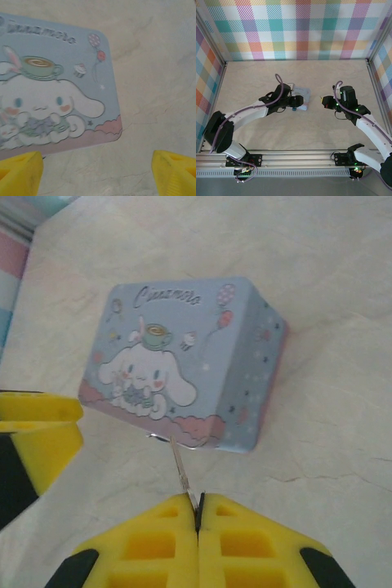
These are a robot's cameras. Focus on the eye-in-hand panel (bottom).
- the spot at column 346, row 393 distance from viewpoint: 0.241 metres
- far object the spot at column 75, row 394 vs the spot at column 66, row 210: the spot at column 66, row 210
- estimated 3D distance, the spot at column 122, row 379 to the spot at column 66, row 210: 0.549 metres
